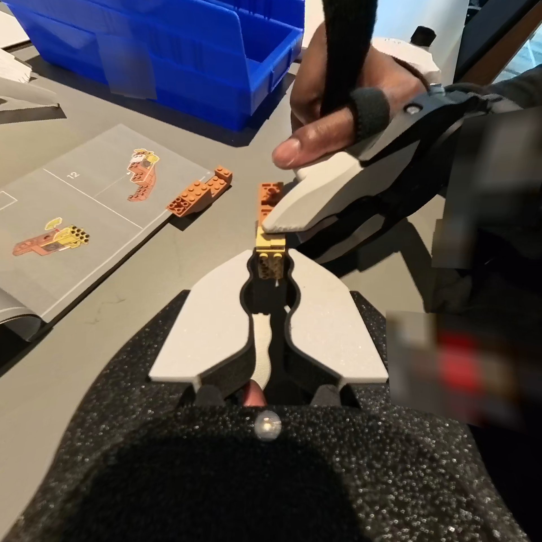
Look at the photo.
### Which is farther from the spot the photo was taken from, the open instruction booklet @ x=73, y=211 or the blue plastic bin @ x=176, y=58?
The blue plastic bin

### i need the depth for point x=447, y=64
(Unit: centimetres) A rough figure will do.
Approx. 58cm

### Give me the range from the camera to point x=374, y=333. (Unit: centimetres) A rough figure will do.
Approx. 8cm

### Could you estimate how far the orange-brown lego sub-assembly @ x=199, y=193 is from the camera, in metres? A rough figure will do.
Approx. 0.20m

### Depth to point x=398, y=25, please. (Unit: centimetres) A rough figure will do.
Approx. 66cm

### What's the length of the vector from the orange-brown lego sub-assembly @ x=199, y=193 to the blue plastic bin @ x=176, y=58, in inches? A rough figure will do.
Approx. 6in

